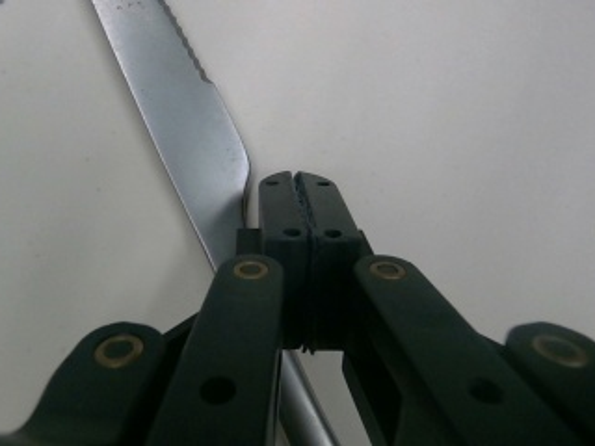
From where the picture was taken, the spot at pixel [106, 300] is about 10 centimetres away.
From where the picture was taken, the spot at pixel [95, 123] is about 10 centimetres away.
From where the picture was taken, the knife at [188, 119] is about 10 centimetres away.
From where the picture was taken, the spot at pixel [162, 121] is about 10 centimetres away.
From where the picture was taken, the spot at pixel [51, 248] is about 9 centimetres away.
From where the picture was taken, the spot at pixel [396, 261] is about 8 centimetres away.
